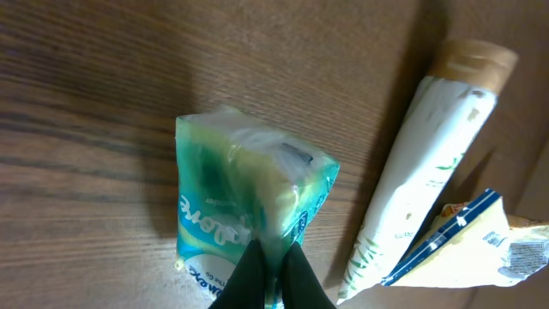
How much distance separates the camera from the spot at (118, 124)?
0.103 meters
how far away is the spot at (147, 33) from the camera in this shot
0.099 meters
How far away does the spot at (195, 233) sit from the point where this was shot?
0.105 meters
